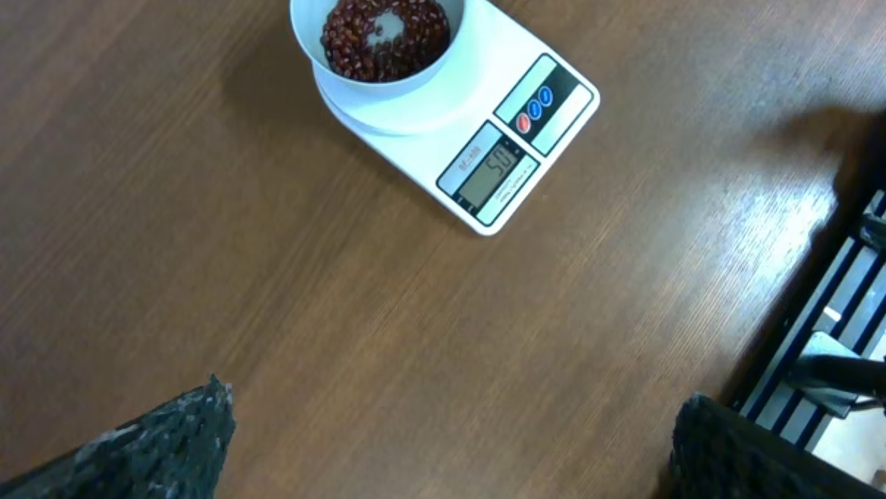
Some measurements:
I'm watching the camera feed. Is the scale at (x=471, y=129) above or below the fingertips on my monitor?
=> Above.
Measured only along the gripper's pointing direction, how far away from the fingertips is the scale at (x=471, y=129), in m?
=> 0.309 m.
